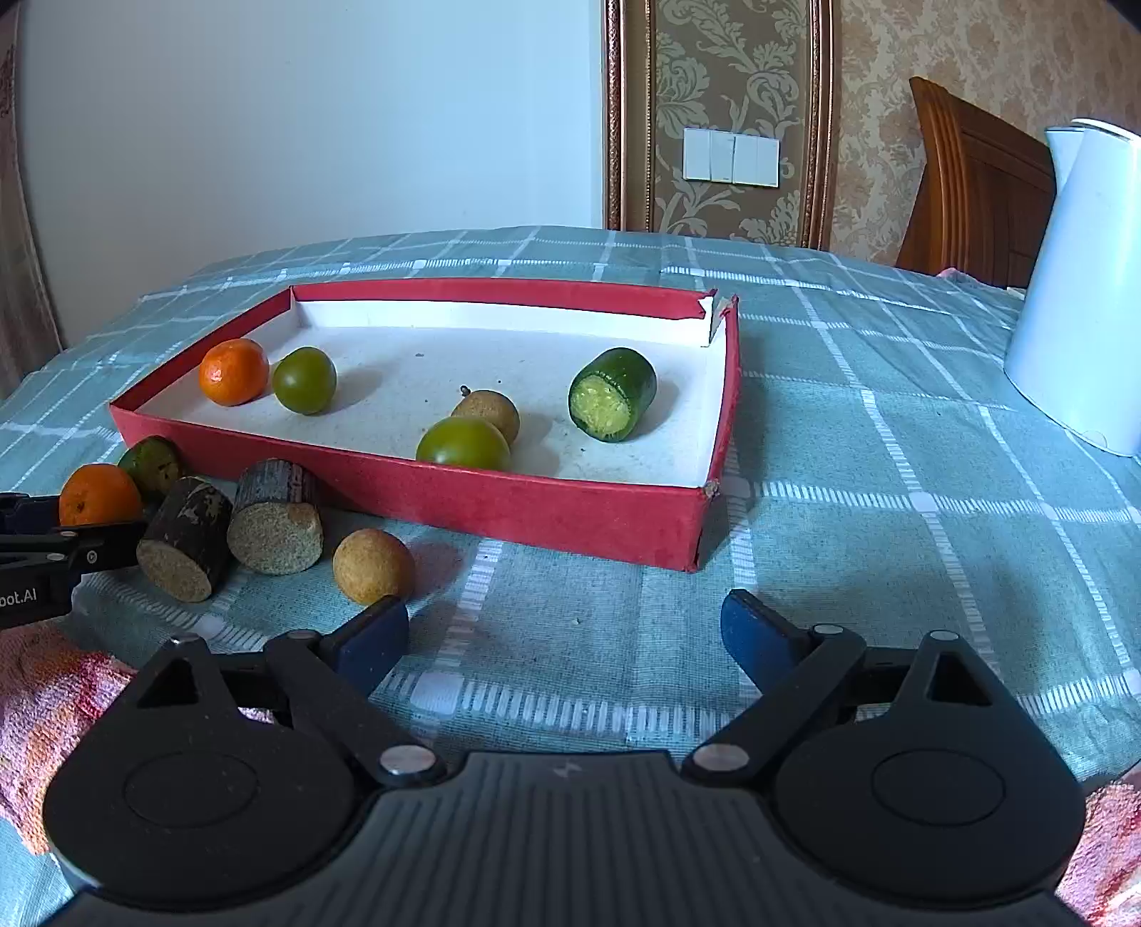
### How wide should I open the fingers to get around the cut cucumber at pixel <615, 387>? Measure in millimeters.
Approx. 32 mm

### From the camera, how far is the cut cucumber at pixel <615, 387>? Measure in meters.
Approx. 0.22 m

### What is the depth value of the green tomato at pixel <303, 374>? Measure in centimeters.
Approx. 24 cm

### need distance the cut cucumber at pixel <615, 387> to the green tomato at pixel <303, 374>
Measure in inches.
Approx. 6 in

